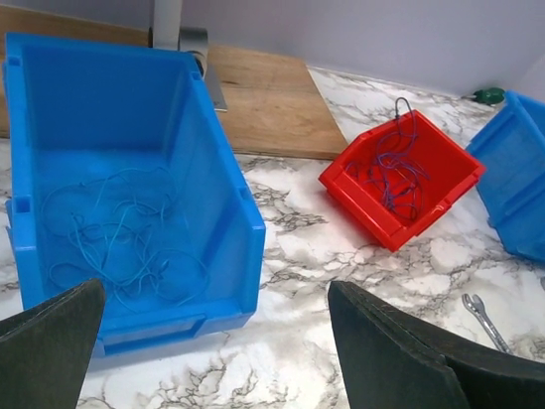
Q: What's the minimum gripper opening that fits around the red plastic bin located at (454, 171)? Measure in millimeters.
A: approximately 122 mm
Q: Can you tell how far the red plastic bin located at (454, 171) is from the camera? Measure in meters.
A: approximately 0.496 m
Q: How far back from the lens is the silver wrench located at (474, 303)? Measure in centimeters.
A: approximately 44.2 cm
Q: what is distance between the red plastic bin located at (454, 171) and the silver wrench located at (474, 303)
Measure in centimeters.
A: approximately 17.0 cm
